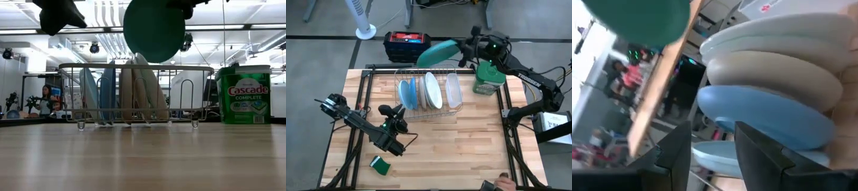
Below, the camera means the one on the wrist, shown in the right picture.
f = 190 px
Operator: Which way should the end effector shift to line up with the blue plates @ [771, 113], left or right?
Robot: right
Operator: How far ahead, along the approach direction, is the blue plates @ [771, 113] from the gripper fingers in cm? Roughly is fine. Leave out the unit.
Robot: 10
